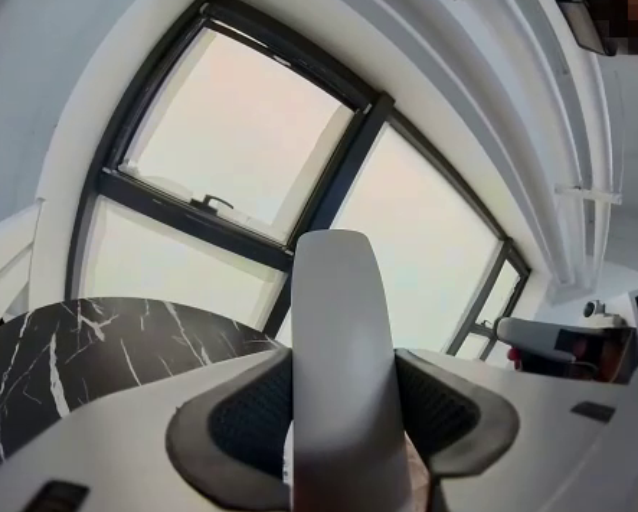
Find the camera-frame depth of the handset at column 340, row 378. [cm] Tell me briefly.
Maybe 8.9 cm.
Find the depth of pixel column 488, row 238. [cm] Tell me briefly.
Maybe 149.6 cm.
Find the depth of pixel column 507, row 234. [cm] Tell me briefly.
Maybe 148.3 cm.
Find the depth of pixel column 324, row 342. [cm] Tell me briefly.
Maybe 9.7 cm.
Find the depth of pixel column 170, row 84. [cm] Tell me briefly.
Maybe 63.5 cm.
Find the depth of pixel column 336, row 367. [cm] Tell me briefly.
Maybe 9.1 cm.
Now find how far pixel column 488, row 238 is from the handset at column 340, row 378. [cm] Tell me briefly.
approx 200.0 cm
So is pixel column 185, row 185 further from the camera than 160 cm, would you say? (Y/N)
N
